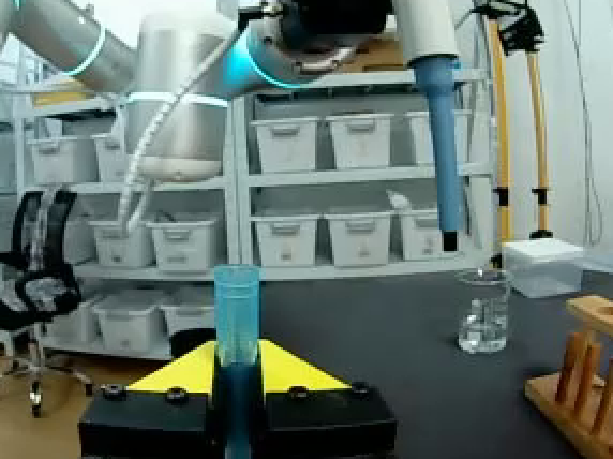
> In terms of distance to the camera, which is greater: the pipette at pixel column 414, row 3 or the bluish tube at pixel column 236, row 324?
the pipette
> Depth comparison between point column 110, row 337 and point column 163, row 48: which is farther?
point column 110, row 337
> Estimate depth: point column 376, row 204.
~92.2 inches
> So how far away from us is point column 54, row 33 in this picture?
~20.0 inches
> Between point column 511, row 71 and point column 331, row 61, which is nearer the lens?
point column 331, row 61
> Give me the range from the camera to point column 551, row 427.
~11.8 inches
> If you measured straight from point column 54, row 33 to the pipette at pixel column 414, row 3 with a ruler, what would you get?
~21.2 inches
